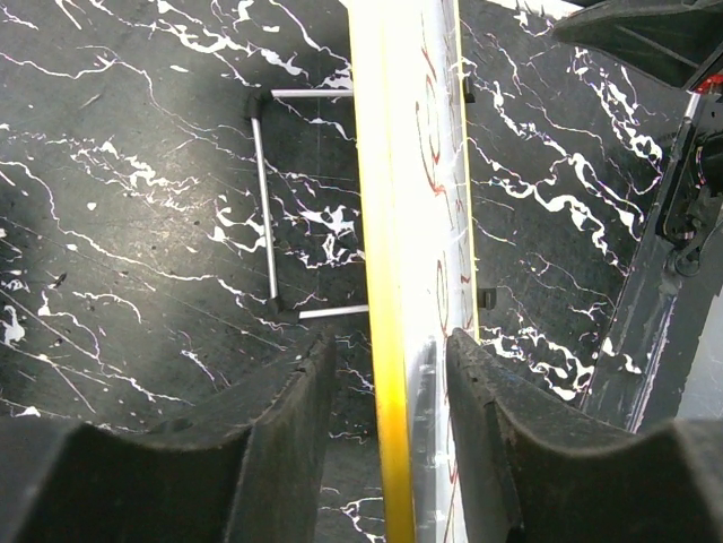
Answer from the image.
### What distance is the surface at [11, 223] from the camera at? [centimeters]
Approx. 28.9 cm.

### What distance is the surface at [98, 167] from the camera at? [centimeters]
Approx. 30.4 cm.

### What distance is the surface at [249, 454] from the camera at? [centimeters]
Approx. 6.6 cm.

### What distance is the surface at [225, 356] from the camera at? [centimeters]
Approx. 32.6 cm.

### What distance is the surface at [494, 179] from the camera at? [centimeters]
Approx. 39.8 cm.

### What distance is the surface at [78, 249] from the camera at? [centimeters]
Approx. 29.9 cm.

